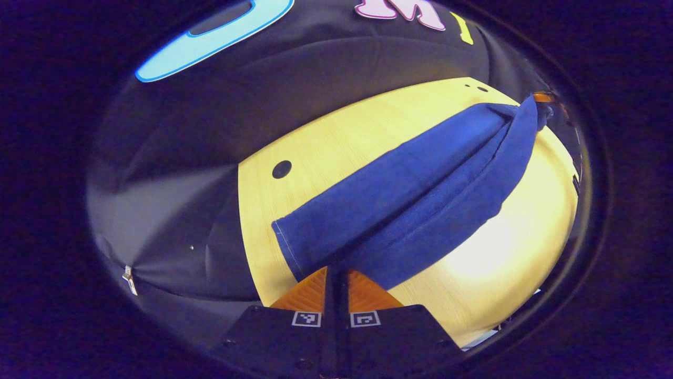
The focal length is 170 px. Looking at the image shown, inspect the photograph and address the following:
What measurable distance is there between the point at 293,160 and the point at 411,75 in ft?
1.415

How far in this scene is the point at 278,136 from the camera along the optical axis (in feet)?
1.275

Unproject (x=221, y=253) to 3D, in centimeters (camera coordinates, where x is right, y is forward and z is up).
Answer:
(-32.9, 37.1, -19.6)

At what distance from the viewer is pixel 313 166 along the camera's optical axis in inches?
13.12

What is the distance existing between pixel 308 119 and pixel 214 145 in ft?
0.785

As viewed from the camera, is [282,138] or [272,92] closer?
[272,92]

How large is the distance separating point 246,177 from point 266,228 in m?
0.168

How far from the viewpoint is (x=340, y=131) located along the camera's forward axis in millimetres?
361

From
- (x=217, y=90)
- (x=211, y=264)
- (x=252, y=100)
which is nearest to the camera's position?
(x=217, y=90)

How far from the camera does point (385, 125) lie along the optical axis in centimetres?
33.7

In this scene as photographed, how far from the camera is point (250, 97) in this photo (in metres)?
0.232

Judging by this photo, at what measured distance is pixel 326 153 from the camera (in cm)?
34.0

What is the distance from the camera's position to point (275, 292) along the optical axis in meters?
0.227

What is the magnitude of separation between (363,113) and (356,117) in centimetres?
2.0

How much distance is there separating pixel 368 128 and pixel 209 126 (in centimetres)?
33.8

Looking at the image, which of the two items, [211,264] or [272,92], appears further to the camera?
[211,264]

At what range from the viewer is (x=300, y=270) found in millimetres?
234

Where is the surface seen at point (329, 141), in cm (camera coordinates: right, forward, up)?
(-1.6, 35.5, 13.0)

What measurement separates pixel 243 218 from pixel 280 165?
0.157 metres

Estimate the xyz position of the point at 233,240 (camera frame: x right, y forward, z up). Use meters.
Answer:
(-0.291, 0.394, -0.153)

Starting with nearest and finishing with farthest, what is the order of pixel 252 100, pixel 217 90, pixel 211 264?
pixel 217 90 < pixel 252 100 < pixel 211 264

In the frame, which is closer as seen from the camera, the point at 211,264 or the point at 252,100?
the point at 252,100

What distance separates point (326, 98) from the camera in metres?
0.330
